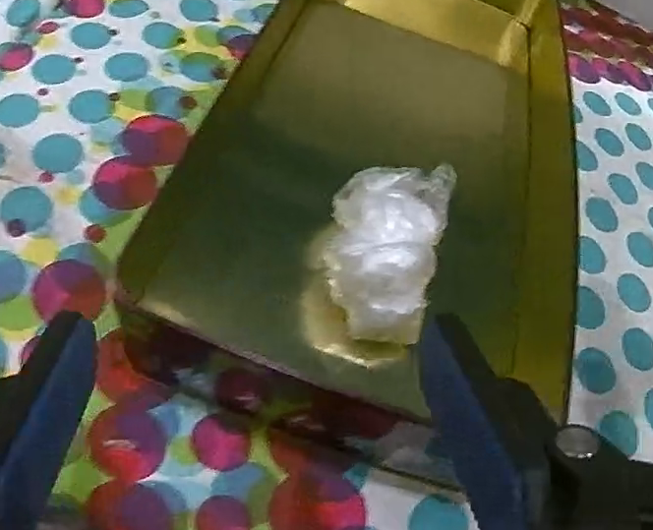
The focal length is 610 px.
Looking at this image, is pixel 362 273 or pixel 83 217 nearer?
pixel 362 273

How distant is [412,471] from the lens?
0.704ft

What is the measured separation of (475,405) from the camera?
3.67 inches

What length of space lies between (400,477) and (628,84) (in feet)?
1.156

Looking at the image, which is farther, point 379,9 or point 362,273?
point 379,9

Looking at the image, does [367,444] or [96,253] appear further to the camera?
[96,253]

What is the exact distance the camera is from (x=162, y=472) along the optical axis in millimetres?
200

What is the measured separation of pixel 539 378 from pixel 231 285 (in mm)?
126

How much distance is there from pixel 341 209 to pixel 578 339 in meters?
0.136

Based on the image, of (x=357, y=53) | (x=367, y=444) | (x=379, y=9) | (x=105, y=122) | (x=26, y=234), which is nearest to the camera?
(x=367, y=444)

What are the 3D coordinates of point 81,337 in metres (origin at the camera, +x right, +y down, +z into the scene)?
(-0.045, 0.015, 0.105)

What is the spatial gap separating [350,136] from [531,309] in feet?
0.414

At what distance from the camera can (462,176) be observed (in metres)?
0.310

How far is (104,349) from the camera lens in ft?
0.713

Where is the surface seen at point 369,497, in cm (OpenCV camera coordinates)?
(1.7, 8.7, 21.4)

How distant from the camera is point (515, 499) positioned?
76mm

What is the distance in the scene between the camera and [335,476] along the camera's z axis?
0.707 ft

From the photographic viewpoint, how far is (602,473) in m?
0.075

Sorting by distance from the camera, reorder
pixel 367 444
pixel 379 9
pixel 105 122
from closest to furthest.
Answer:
pixel 367 444 → pixel 105 122 → pixel 379 9

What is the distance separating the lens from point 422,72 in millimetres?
348

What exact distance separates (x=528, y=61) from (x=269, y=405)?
297 millimetres

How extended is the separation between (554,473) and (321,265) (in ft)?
0.610

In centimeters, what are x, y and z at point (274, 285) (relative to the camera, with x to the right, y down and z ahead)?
(-2.1, 0.9, 24.8)
